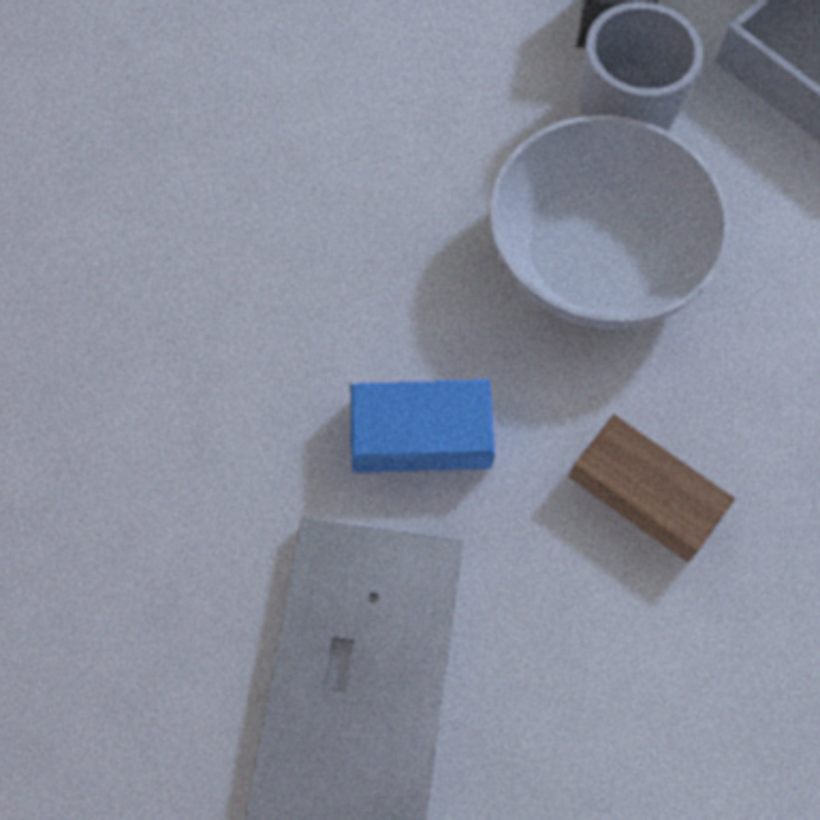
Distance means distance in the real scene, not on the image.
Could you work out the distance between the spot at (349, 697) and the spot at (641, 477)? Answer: 5.4 inches
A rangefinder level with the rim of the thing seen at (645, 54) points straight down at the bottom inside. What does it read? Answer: 1.4 inches
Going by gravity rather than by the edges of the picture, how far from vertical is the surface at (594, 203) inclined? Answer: 90 deg
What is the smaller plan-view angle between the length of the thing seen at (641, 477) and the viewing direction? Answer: 54 deg
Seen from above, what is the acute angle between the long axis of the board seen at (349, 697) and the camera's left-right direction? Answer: 82 deg
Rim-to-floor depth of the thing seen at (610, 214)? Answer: 1.1 inches
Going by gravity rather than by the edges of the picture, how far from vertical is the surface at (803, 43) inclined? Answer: 90 deg
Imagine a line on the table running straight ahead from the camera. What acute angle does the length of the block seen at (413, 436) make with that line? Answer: 86 deg
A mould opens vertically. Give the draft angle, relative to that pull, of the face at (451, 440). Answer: 89 deg
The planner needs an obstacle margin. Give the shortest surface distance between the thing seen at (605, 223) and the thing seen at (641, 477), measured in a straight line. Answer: 1.3 inches
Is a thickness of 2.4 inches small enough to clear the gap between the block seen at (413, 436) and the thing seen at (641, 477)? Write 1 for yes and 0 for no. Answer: 0
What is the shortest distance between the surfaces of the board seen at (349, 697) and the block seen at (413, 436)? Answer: 0.9 inches
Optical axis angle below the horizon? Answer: 67 deg
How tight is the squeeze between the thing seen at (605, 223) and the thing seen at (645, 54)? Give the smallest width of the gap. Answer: 0.2 inches
